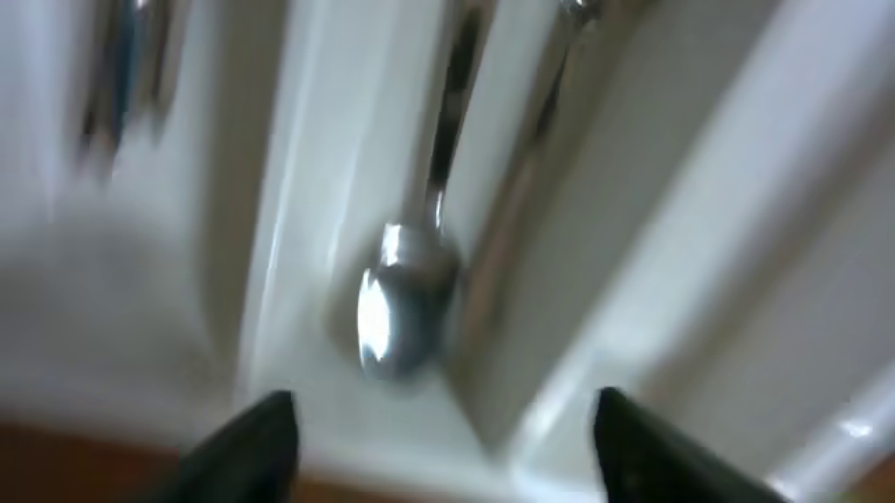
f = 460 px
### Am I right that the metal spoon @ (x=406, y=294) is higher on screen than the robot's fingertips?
yes

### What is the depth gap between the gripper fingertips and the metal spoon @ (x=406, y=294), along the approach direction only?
approx. 8.4 cm

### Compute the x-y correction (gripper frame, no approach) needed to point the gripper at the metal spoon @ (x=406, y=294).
1.6 cm to the left and 2.2 cm down

